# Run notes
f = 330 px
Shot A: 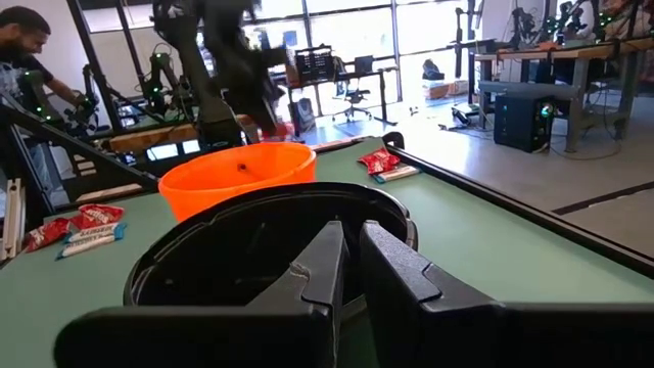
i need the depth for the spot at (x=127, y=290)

0.19 metres.

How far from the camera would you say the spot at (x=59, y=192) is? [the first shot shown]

0.73 metres.

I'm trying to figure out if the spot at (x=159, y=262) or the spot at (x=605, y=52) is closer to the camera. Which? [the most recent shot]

The spot at (x=159, y=262).

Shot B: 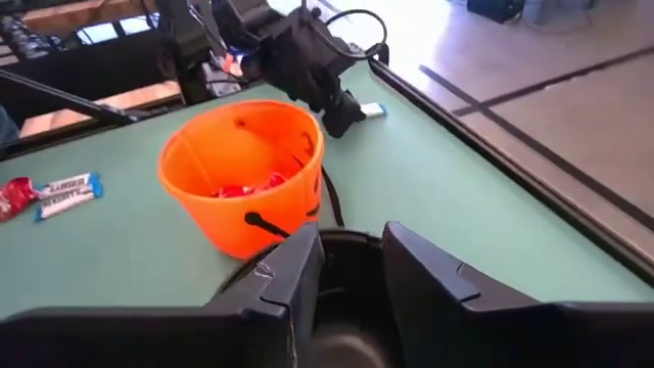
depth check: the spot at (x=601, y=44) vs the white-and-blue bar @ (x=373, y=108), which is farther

The spot at (x=601, y=44).

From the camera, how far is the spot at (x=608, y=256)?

0.37 metres.

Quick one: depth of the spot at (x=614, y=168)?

1.65 metres.

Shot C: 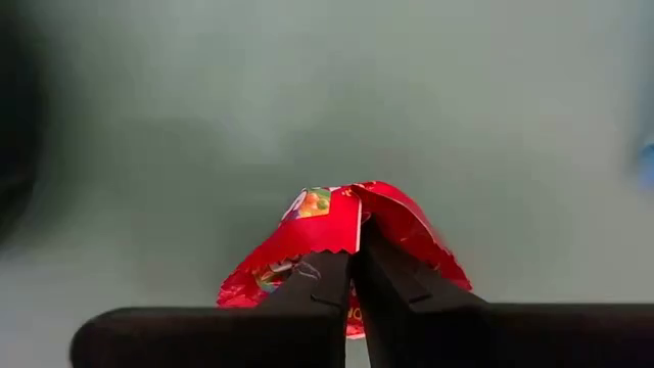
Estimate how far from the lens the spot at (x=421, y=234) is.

0.09 metres.

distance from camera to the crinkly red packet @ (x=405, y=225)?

0.09 metres.

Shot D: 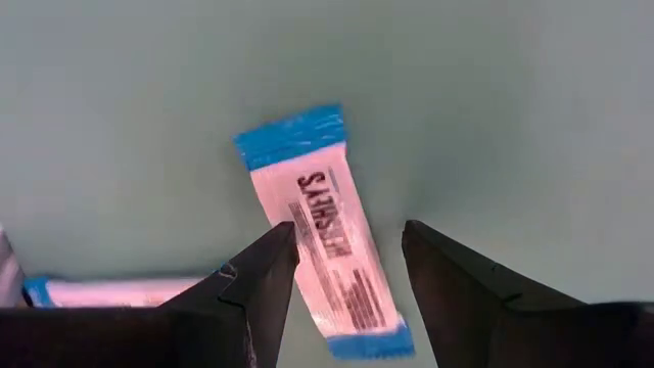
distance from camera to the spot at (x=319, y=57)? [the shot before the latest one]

0.09 metres.

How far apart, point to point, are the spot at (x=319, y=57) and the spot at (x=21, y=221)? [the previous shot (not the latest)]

0.13 metres.

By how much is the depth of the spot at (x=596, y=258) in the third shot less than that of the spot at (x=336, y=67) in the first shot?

4.45 metres.

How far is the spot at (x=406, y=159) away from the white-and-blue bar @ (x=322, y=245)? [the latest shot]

0.04 metres.

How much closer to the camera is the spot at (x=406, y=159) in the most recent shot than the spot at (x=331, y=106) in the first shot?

4.86 metres.

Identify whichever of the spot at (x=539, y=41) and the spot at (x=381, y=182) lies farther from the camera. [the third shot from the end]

The spot at (x=539, y=41).

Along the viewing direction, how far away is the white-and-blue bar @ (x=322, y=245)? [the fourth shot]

0.12 metres.

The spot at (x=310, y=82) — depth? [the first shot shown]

4.49 metres.

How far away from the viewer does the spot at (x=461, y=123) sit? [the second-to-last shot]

0.09 metres.

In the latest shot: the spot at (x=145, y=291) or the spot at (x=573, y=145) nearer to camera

The spot at (x=573, y=145).

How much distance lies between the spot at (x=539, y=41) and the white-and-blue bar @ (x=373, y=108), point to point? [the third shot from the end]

2.82 metres.

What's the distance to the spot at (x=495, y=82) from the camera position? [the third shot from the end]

2.32 metres.

